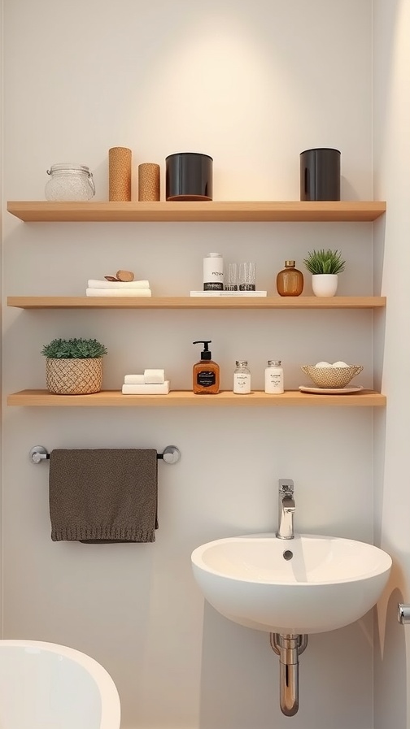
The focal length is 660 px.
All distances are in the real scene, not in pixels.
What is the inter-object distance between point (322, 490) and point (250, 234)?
0.90 m

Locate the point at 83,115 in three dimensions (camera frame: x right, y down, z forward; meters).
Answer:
(-0.41, -0.84, 2.19)

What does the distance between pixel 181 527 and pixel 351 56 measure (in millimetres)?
1687

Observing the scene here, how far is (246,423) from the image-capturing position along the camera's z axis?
2231 mm

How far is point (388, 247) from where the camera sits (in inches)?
80.6

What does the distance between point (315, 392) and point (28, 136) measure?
1.27m

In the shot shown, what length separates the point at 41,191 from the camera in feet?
7.18

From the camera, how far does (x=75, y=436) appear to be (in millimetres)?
2226

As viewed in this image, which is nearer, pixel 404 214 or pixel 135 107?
pixel 404 214

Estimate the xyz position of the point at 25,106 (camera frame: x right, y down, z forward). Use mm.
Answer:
(-601, -867, 2179)

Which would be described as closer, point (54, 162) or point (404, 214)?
point (404, 214)

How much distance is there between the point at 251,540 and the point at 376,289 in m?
0.92

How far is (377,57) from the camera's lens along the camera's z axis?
216 centimetres

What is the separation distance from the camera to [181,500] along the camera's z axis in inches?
87.7

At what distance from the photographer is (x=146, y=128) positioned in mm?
2193

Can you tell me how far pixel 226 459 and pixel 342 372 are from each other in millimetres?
496

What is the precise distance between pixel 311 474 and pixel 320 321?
518 millimetres

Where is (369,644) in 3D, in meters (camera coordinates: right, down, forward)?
(0.55, 0.94, 2.25)

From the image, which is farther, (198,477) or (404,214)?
(198,477)

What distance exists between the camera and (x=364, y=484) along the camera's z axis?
2.25m

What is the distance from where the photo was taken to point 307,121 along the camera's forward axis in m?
2.21
